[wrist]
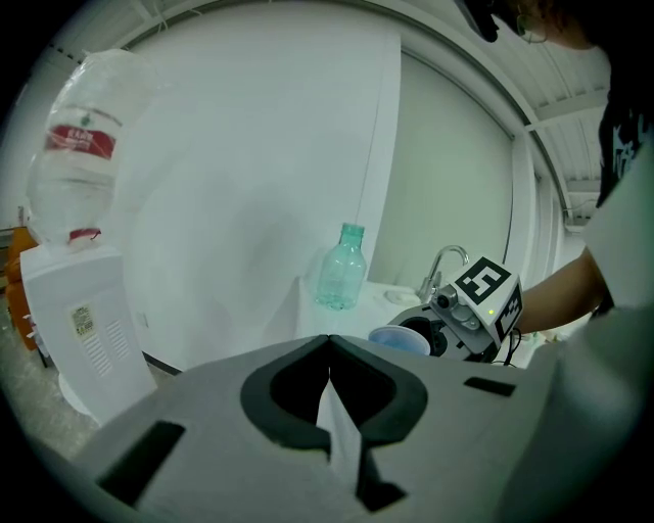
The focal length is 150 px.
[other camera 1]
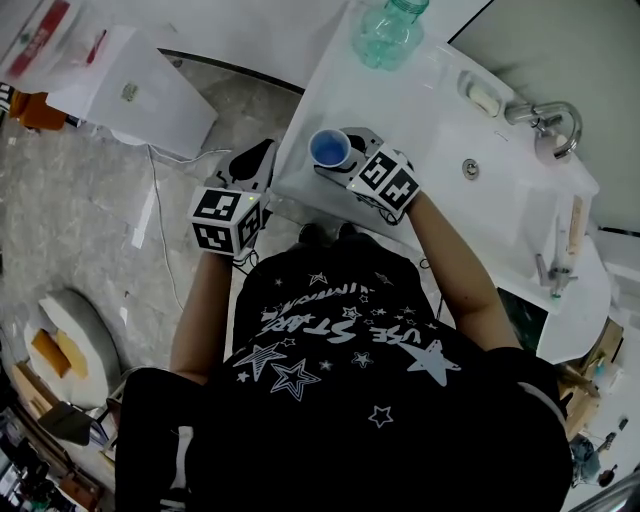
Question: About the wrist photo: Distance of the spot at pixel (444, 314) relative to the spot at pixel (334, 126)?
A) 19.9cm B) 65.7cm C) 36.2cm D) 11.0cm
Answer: B

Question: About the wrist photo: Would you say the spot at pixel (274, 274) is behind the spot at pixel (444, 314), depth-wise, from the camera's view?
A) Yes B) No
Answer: A

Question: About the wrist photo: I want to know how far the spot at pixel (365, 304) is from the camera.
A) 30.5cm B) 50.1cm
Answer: B

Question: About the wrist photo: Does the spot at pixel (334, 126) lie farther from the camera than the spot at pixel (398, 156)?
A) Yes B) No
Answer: B

